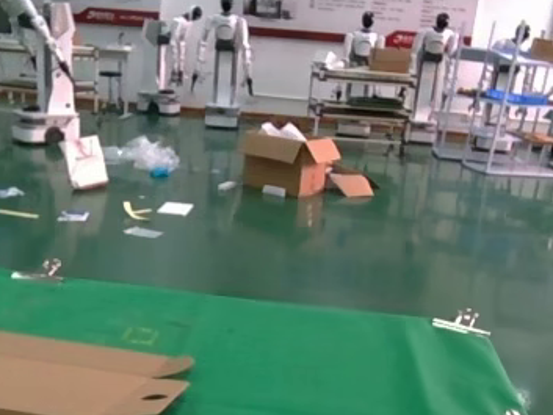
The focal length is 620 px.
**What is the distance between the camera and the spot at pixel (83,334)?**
The camera is separated from the spot at pixel (83,334) by 0.7 m.

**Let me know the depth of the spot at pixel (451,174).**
The distance between the lens and the spot at pixel (451,174) is 5.8 m.

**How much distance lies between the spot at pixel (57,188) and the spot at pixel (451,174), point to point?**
The distance from the spot at pixel (57,188) to the spot at pixel (451,174) is 3.5 m.

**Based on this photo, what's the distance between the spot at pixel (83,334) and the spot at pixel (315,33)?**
The straight-line distance between the spot at pixel (83,334) and the spot at pixel (315,33) is 6.6 m.

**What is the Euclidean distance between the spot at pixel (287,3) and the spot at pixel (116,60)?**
The straight-line distance between the spot at pixel (287,3) and the spot at pixel (116,60) is 2.1 m.

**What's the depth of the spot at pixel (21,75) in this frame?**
Relative to the camera, the spot at pixel (21,75) sits at a depth of 7.3 m.

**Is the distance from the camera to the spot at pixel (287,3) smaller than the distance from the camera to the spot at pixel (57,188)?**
no

